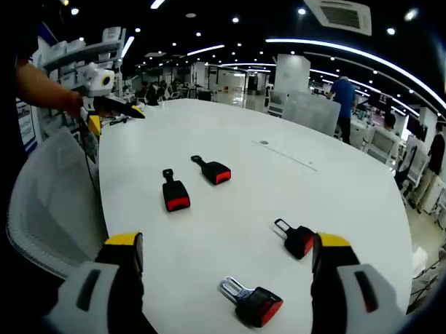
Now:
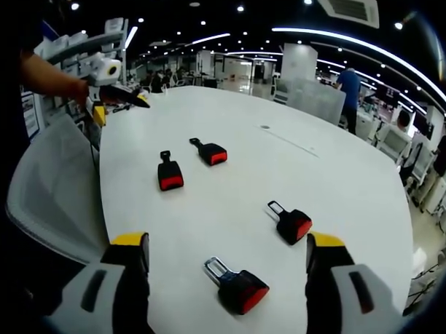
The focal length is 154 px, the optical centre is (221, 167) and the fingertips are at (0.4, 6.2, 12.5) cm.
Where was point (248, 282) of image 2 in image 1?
[264, 298]
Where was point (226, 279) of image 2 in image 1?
[242, 296]
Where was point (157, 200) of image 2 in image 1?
[164, 221]
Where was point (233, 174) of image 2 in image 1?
[237, 192]
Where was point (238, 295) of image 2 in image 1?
[255, 310]
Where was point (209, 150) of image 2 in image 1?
[213, 169]
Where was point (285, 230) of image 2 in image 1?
[292, 246]
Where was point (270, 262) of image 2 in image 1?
[280, 277]
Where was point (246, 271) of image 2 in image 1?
[261, 288]
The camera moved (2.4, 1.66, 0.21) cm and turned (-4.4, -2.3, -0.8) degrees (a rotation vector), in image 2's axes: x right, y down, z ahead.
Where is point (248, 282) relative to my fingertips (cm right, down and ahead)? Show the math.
In image 1: (264, 298)
Lens distortion: too large to triangulate
Estimated depth ≈ 13.7 cm
Right of the camera ≈ 3.1 cm
Down from the camera ≈ 13.1 cm
From the fingertips = (right, down, depth) − fingertips = (3.1, 13.1, 13.7) − (0.4, 6.2, 12.5) = (2.7, 6.9, 1.2) cm
Between the fingers? no
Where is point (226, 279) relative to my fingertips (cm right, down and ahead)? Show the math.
In image 1: (242, 296)
Lens distortion: too large to triangulate
Estimated depth ≈ 15.0 cm
Right of the camera ≈ 0.6 cm
Down from the camera ≈ 13.5 cm
From the fingertips = (right, down, depth) − fingertips = (0.6, 13.5, 15.0) − (0.4, 6.2, 12.5) = (0.2, 7.3, 2.5) cm
Between the fingers? no
